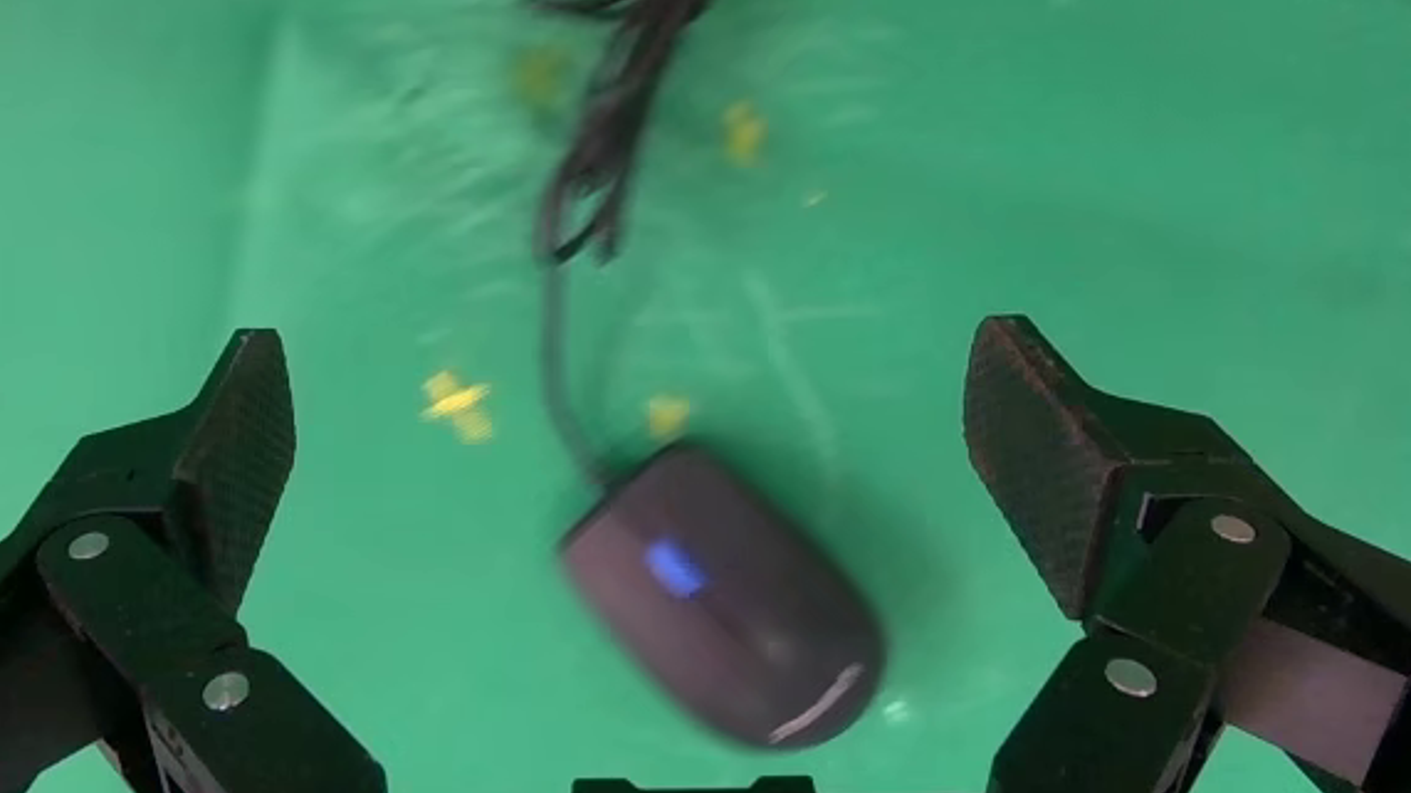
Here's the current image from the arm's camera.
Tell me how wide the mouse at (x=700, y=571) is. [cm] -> 5.7 centimeters
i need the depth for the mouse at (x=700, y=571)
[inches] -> 11.3 inches
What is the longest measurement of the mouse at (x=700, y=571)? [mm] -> 97 millimeters
